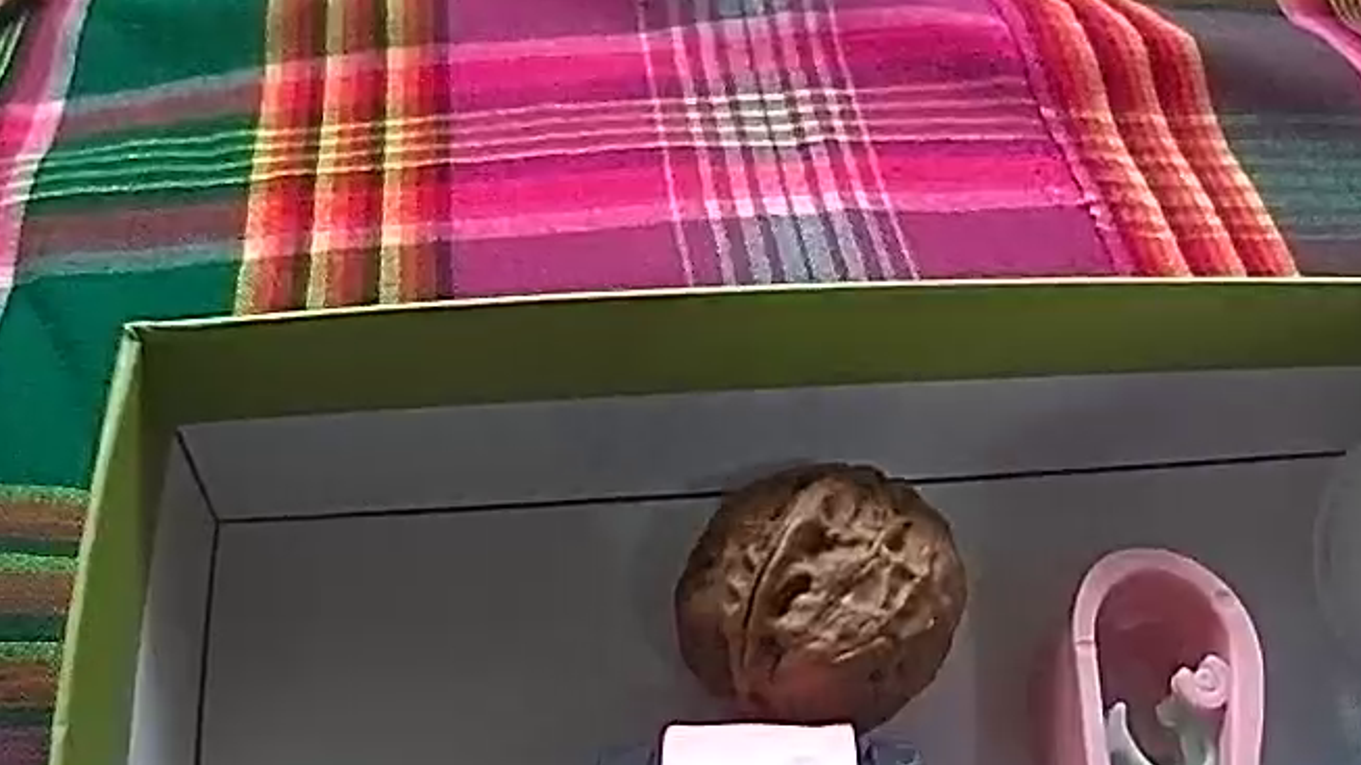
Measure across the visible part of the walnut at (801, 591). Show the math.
True span ≈ 2.8 cm
Endpoints: (679, 580), (963, 607)
Apparent span = √((963 − 679)² + (607 − 580)²) = 285 px
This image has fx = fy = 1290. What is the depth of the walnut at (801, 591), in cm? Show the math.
Distance from the camera = focal length × true span ÷ apparent span = 1290 × 2.8 ÷ 285 = 12.7 cm
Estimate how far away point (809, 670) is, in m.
0.122
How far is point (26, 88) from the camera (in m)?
0.186
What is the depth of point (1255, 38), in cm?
21.7
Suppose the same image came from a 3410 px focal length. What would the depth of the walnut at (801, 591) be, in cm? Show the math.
Distance from the camera = focal length × true span ÷ apparent span = 3410 × 2.8 ÷ 285 = 33.5 cm
